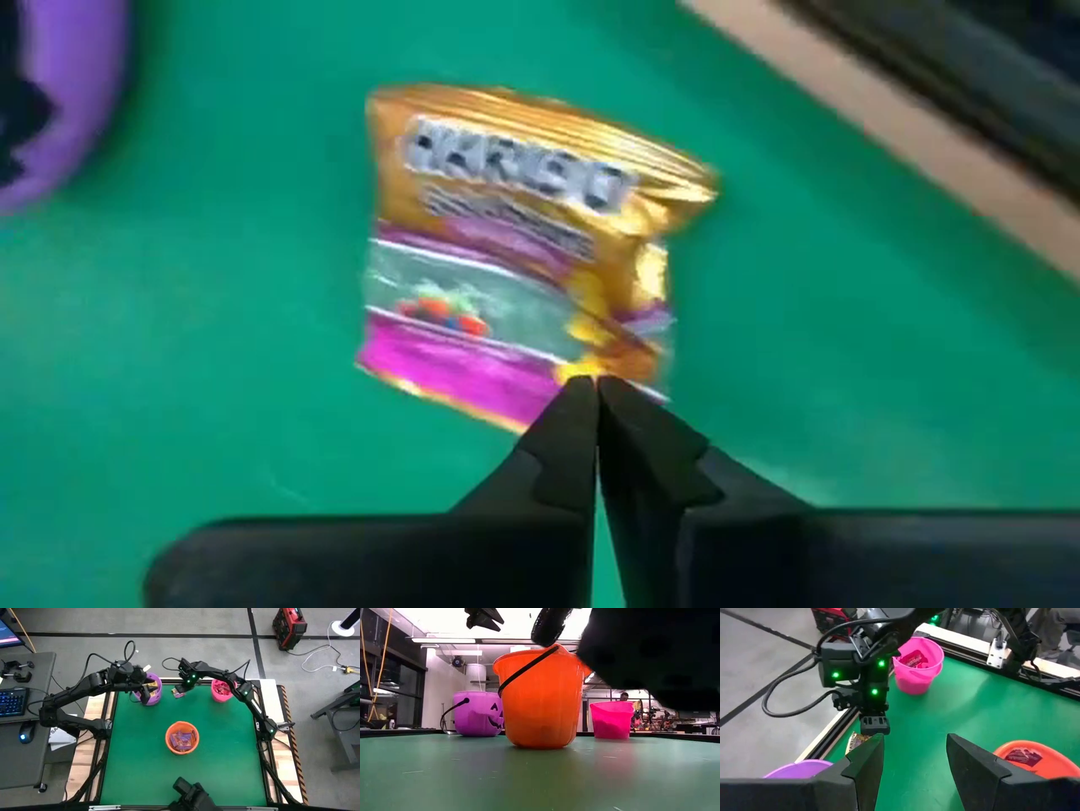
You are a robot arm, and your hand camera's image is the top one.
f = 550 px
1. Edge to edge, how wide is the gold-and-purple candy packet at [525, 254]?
The gold-and-purple candy packet at [525, 254]: about 68 mm.
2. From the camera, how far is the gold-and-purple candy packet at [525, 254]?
The gold-and-purple candy packet at [525, 254] sits about 114 mm away.
